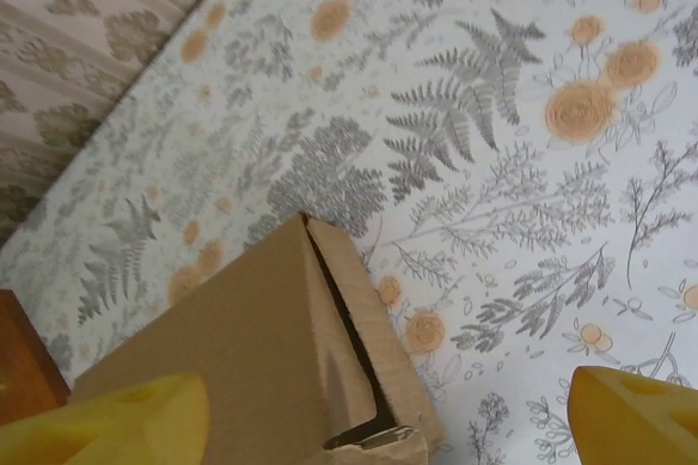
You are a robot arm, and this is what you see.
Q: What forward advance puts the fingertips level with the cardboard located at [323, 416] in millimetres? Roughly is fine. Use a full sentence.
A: To be level with the cardboard, the gripper must still advance 89 mm.
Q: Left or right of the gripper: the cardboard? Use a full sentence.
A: The cardboard is positioned to the gripper's left.
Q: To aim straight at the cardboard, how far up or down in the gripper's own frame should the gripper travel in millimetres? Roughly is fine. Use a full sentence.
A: According to the wrist camera, the cardboard sits relative to the claw's center line at 106 mm down.
